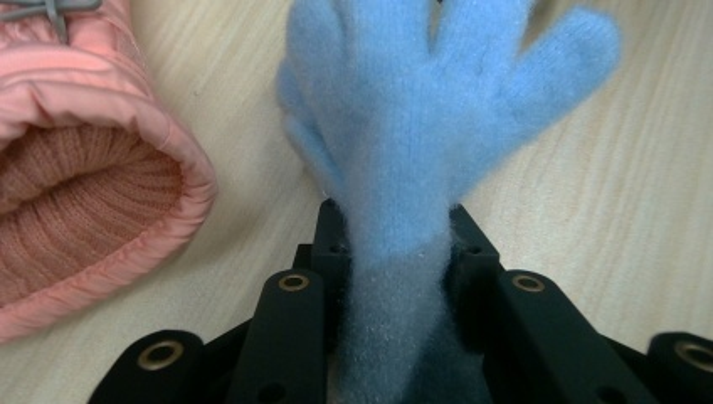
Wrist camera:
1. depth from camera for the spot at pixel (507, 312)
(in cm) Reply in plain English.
The depth of the spot at pixel (507, 312) is 6.6 centimeters.
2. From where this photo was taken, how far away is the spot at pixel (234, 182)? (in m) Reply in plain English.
The distance from the camera to the spot at pixel (234, 182) is 0.118 meters.
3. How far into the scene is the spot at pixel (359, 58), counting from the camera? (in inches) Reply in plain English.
The camera is separated from the spot at pixel (359, 58) by 3.3 inches.
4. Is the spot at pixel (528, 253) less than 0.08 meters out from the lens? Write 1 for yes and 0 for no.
0
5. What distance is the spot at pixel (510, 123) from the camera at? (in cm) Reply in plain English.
From the lens, the spot at pixel (510, 123) is about 9.1 centimeters away.
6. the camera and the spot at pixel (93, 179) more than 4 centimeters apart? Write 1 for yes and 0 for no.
1
